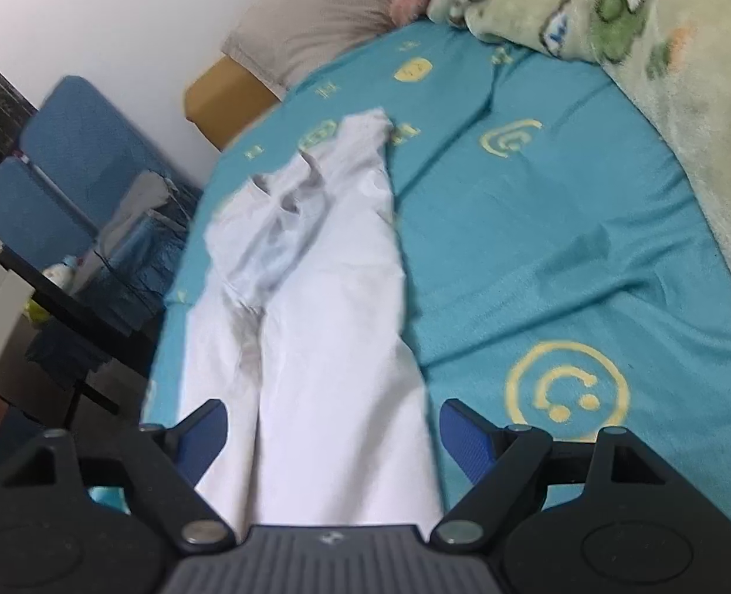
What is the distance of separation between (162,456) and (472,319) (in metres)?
0.25

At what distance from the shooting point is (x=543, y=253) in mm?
322

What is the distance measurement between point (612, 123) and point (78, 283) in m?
1.29

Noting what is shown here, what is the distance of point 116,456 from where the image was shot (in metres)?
0.07

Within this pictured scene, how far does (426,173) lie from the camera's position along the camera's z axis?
1.535 ft

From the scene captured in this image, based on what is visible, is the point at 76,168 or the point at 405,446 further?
the point at 76,168

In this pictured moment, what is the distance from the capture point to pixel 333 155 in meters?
0.56

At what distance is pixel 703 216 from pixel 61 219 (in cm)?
169.4

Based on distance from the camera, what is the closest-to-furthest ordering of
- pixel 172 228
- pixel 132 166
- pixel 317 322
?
pixel 317 322 < pixel 172 228 < pixel 132 166

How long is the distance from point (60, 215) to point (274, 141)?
1.00 meters

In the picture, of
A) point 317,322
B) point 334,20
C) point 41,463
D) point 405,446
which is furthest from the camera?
point 334,20

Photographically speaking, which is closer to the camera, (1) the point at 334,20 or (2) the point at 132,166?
(1) the point at 334,20

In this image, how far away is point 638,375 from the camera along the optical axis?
8.77 inches

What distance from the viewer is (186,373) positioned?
0.45 meters

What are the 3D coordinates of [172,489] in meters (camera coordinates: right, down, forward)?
(-0.033, 0.033, 0.065)

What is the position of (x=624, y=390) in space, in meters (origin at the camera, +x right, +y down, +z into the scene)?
(0.153, 0.053, 0.220)

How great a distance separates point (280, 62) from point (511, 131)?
723 mm

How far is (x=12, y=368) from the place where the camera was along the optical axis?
120.6cm

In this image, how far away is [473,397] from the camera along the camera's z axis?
0.883 feet

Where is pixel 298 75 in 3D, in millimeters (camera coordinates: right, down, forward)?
(-150, -525, 931)

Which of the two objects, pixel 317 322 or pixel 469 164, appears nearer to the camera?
pixel 317 322

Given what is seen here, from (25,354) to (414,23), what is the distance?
154.8cm

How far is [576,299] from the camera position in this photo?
269 millimetres
